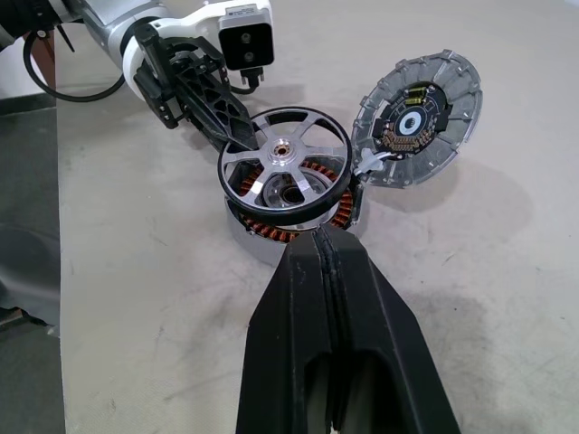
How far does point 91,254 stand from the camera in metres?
0.240

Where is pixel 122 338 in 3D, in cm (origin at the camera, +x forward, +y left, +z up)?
(20.3, 9.2, -6.9)

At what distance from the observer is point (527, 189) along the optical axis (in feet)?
0.917

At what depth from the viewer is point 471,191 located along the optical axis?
0.277 metres

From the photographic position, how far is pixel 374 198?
272 millimetres

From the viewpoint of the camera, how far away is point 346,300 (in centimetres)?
6.6

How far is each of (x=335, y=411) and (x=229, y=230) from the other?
0.195 metres

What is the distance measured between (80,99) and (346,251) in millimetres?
371

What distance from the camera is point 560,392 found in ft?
0.599

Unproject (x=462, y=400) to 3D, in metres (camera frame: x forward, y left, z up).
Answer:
(0.180, -0.091, -0.094)

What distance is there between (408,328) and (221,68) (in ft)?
0.821

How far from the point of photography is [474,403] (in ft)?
0.589

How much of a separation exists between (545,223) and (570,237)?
0.68 inches

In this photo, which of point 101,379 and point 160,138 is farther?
point 160,138

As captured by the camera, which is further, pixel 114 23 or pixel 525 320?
pixel 114 23

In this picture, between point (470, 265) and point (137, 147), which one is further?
point (137, 147)

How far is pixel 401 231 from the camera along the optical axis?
252mm
